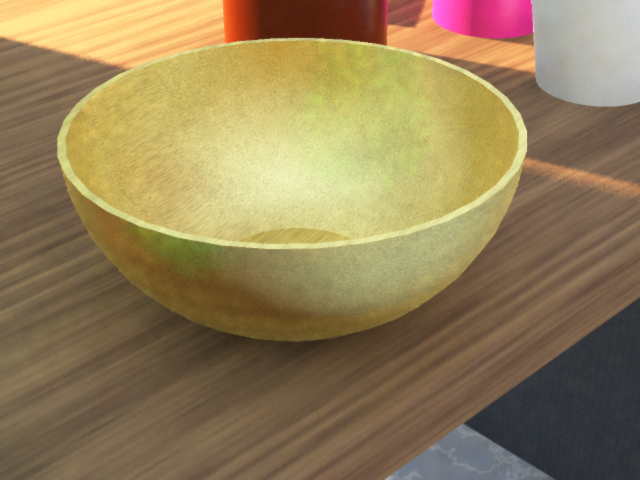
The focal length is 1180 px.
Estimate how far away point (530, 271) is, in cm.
48.4
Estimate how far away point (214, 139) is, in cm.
51.5
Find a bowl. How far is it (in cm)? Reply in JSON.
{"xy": [292, 181], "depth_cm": 52.0}
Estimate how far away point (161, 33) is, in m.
0.707
